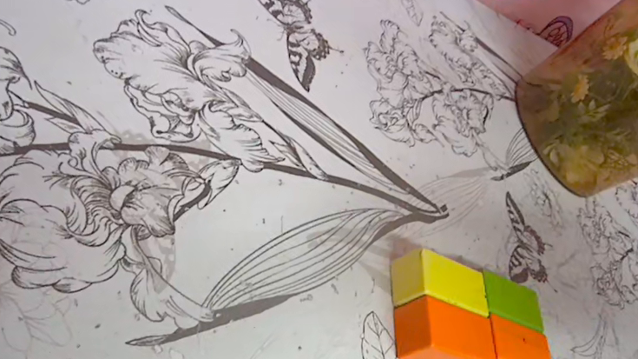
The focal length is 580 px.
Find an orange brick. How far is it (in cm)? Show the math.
Location: (444, 339)
Edges: (394, 321), (494, 350)
Apparent size = √((494 − 394)² + (350 − 321)²) = 104 px
Physical size ≈ 6.6 cm
Distance = focal length × physical size / apparent size = 580 × 6.6 / 104 = 36.8 cm
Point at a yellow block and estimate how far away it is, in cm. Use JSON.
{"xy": [421, 274], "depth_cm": 36.4}
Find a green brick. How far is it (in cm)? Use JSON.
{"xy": [514, 303], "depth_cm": 41.0}
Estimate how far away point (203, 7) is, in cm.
38.6
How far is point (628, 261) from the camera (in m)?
0.639
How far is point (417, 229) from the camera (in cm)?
42.7
